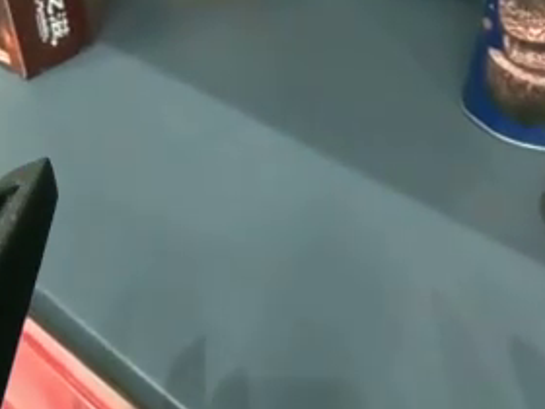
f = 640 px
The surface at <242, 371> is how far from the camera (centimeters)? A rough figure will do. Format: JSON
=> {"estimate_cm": 22}
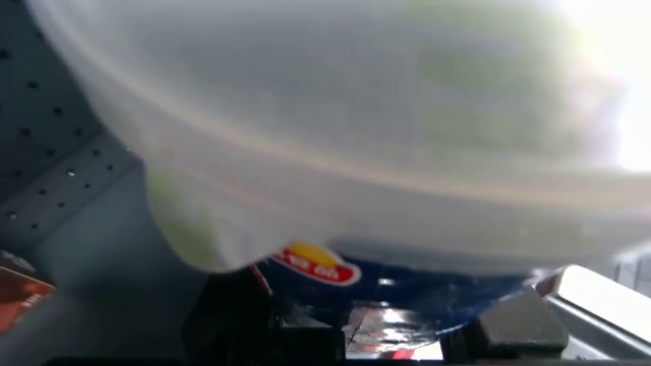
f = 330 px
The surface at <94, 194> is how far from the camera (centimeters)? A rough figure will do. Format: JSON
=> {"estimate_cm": 31}
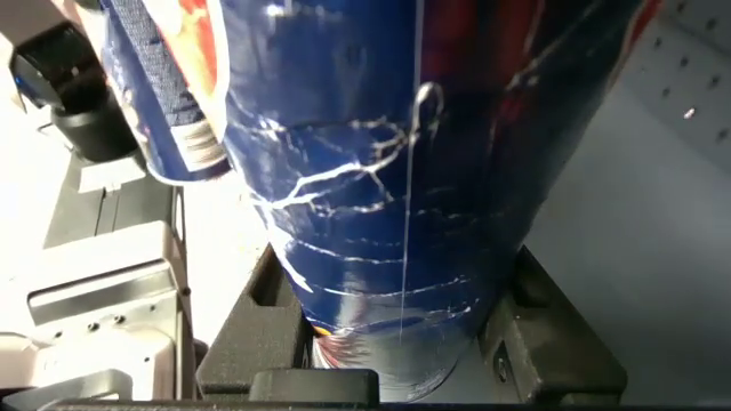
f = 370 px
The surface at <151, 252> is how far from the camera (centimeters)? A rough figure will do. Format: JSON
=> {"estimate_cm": 40}
